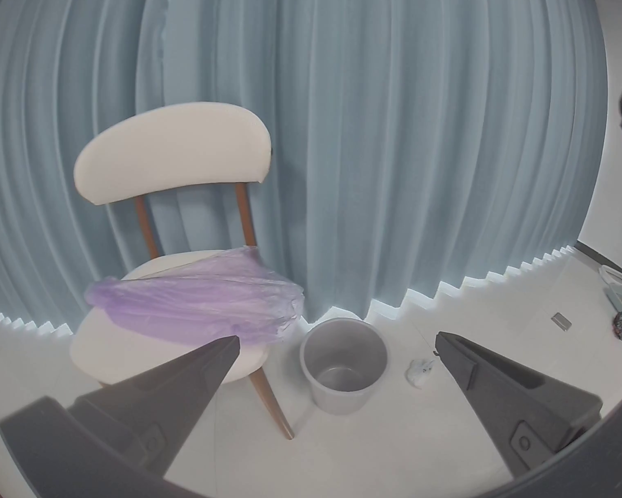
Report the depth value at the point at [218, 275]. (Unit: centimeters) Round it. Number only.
40
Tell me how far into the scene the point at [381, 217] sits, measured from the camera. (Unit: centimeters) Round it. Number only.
61
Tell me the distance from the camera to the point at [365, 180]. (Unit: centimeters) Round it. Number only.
59
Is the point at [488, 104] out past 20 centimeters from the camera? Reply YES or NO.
YES
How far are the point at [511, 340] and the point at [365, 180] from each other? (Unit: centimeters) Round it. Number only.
95
